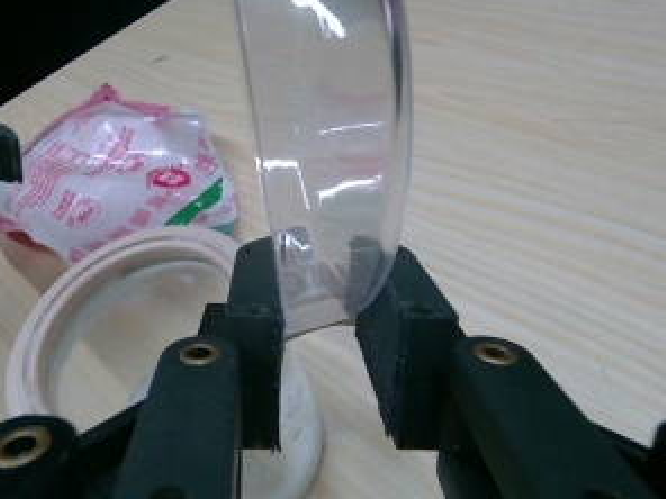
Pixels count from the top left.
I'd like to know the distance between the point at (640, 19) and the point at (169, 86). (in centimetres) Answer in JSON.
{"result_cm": 35.7}
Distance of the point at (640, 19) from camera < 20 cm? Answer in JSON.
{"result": false}
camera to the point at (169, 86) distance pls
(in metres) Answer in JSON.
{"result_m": 0.412}
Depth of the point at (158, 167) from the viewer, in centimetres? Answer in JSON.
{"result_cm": 27.7}
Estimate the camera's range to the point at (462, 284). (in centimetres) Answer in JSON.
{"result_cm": 23.9}
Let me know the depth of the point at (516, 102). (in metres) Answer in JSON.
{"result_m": 0.322}
